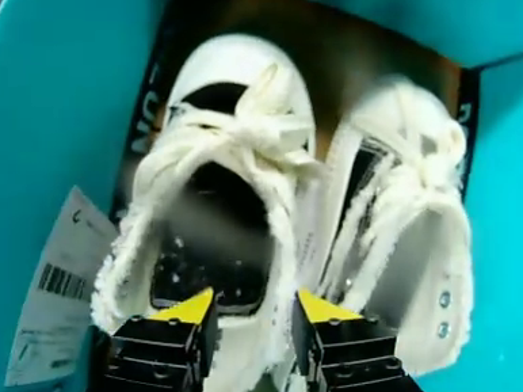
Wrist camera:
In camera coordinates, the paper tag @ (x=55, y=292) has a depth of 11.2 centimetres.
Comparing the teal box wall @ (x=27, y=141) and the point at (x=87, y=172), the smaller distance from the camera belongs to the teal box wall @ (x=27, y=141).
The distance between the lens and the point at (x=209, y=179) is 13.8 centimetres.
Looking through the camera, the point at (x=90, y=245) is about 14.4 centimetres away.
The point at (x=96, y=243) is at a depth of 15.2 centimetres.
